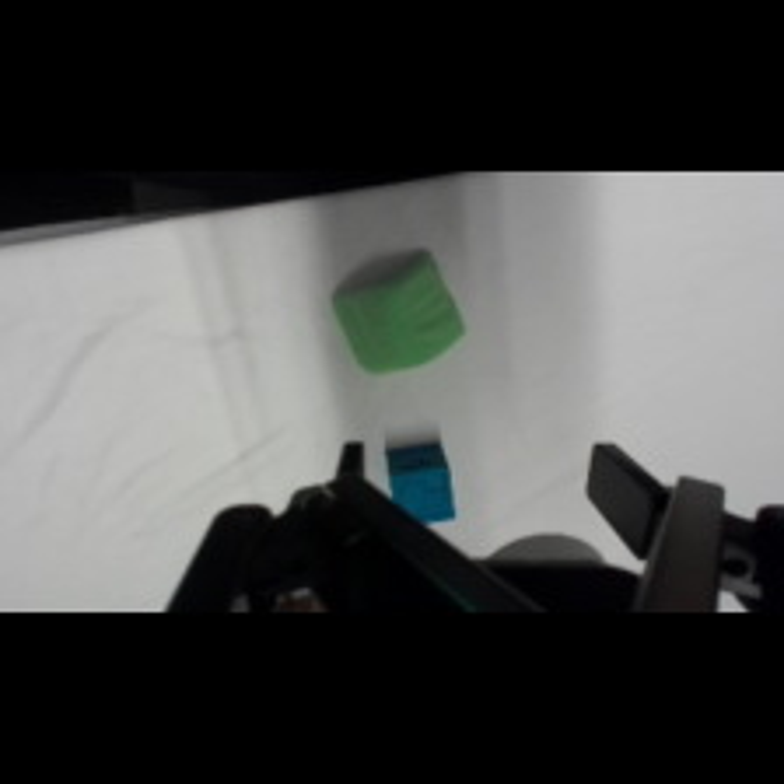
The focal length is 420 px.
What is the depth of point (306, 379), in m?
0.40
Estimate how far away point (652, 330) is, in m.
0.41
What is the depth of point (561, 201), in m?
0.37
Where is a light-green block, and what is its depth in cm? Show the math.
Location: (407, 320)
Opposite edges: (353, 343), (451, 296)
Size in the image = sqrt((451 - 353)^2 + (343 - 296)^2) = 109 px
Physical size ≈ 9.6 cm
Distance = focal length * physical size / size in the image = 420 * 9.6 / 109 = 37.0 cm
